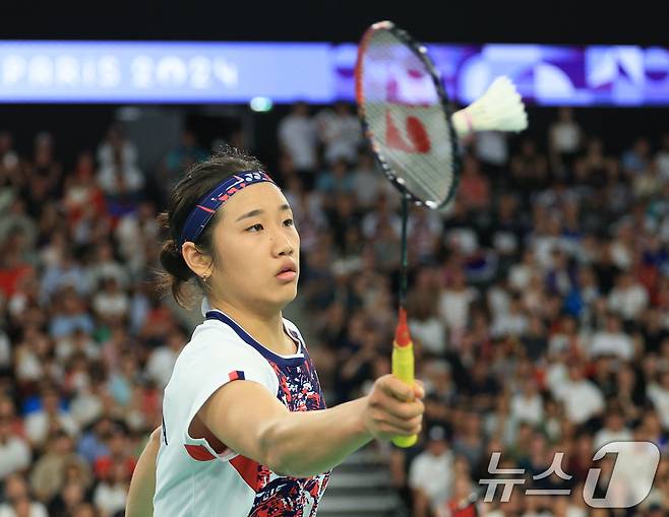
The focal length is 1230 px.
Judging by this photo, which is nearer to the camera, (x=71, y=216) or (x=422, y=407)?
(x=422, y=407)

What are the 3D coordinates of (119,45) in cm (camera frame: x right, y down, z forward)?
(-240, -239, 1378)

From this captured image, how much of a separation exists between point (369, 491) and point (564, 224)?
494cm

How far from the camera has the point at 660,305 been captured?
44.5ft

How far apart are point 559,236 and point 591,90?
5.78 ft

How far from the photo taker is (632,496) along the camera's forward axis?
29.9 ft

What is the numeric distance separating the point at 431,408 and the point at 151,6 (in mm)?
5879

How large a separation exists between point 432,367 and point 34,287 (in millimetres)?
4253

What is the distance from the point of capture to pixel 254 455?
270 centimetres

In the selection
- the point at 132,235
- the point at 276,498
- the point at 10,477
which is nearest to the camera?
the point at 276,498

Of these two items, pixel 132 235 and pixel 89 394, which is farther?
pixel 132 235

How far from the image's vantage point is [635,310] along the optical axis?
13500 mm

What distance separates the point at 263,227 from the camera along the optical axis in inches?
126

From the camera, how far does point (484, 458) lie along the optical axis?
10812 mm

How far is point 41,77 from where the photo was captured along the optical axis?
13.7 meters

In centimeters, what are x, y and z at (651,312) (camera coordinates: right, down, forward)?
(341, 58, 1328)

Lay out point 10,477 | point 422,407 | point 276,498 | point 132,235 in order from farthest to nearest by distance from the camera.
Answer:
point 132,235 → point 10,477 → point 276,498 → point 422,407

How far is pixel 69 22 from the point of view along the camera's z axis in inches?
551

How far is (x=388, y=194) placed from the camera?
14828mm

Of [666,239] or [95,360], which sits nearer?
[95,360]

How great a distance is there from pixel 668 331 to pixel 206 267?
10.6 meters

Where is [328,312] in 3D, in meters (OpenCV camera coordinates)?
(-0.06, 0.56, 12.86)

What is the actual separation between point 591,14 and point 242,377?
12.7 m
